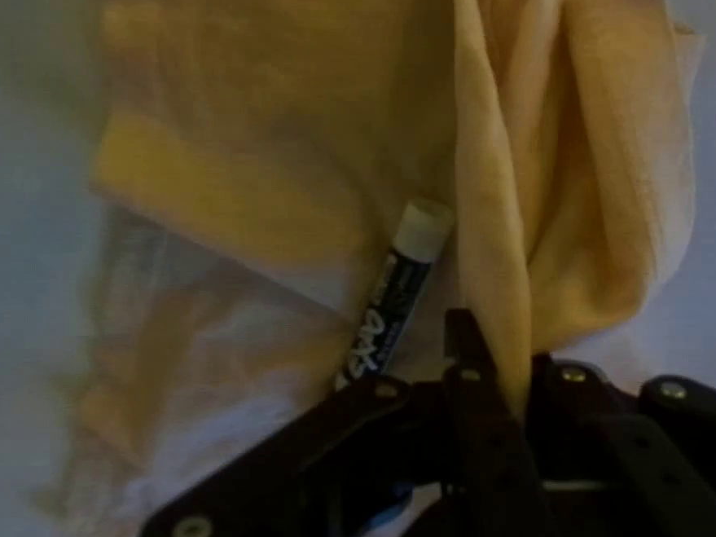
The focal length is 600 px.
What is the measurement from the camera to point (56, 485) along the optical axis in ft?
1.166

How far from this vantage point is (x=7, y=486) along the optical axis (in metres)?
0.366

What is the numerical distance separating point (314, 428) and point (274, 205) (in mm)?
130

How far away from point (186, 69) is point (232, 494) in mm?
165

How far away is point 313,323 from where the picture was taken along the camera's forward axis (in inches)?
9.73

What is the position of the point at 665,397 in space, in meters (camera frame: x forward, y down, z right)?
(0.116, 0.025, 0.061)

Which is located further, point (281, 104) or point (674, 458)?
point (281, 104)

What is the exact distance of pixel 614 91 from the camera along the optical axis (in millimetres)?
157

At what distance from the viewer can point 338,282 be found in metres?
0.230

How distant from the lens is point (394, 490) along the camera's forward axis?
123 mm

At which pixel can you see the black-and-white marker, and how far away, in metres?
(388, 305), 0.218 metres

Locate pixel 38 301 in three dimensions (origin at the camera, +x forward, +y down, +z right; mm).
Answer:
(294, 16, -154)

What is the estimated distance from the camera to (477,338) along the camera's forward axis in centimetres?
14.8

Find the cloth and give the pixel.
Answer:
[603, 150]

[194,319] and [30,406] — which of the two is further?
[30,406]

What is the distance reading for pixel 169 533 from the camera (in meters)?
0.085

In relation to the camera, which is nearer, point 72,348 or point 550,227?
point 550,227

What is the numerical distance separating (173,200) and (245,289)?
0.155ft
